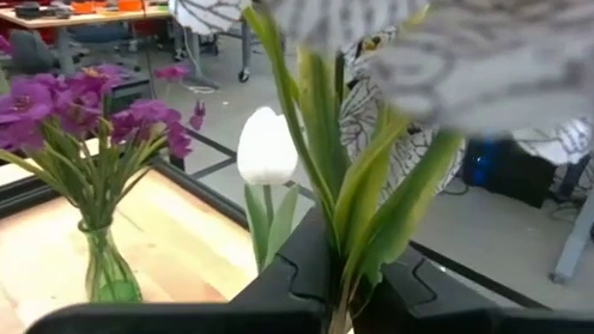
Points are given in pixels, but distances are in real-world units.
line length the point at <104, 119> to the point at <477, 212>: 2.2 m
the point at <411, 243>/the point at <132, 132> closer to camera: the point at <132, 132>
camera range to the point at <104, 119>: 0.4 m
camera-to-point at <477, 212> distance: 2.1 m
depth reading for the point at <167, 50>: 4.6 m
